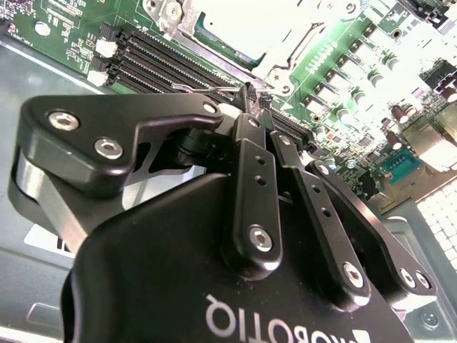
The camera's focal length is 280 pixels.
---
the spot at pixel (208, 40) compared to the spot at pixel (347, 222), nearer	The spot at pixel (347, 222).
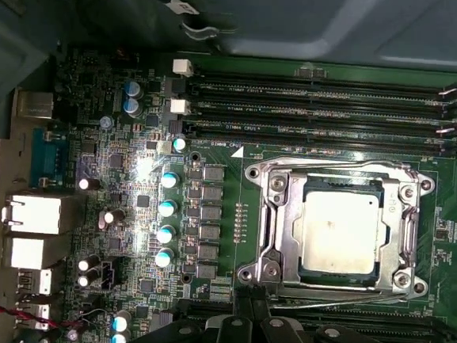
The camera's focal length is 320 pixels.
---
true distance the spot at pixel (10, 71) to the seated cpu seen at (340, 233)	162 mm.
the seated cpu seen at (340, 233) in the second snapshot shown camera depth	163 mm.
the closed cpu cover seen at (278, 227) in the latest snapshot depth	165 mm.
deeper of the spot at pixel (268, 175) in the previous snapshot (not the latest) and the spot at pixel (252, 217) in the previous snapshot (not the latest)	The spot at pixel (268, 175) in the previous snapshot (not the latest).
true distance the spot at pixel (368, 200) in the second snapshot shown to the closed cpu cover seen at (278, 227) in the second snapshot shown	48 mm.
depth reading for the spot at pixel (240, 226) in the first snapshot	72 mm.
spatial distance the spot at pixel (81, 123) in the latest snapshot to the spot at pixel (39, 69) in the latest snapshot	34 mm.
